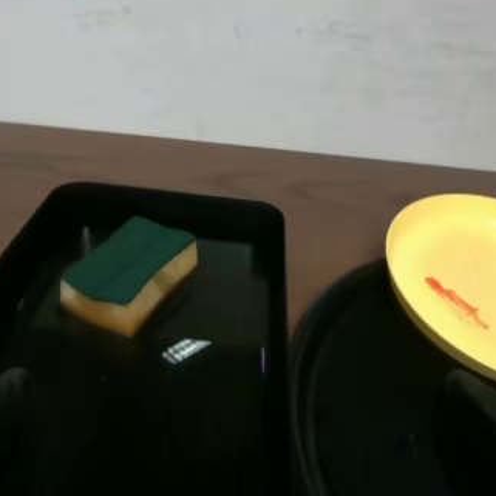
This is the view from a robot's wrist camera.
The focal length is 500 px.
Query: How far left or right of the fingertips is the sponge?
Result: left: 7.9 cm
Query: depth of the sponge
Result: around 34.2 cm
